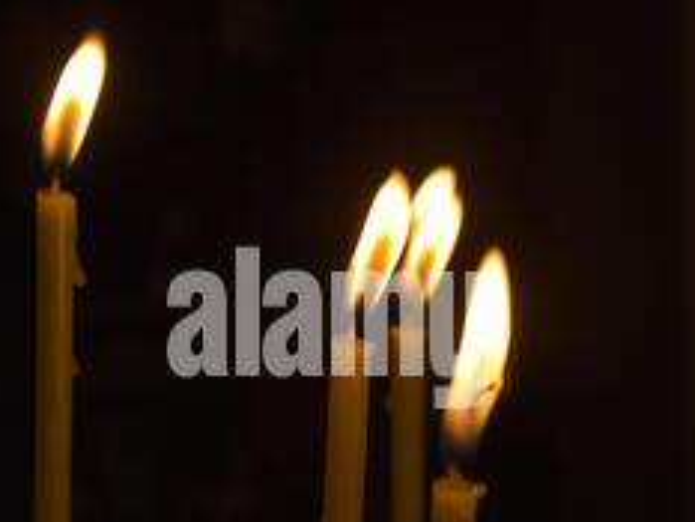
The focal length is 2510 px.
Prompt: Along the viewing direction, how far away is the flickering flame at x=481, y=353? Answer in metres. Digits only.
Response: 0.383

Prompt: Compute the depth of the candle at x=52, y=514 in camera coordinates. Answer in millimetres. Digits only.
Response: 435

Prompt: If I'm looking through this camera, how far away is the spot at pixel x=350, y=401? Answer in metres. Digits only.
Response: 0.394

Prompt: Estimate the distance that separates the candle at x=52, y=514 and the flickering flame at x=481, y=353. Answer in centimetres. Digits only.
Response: 9.3

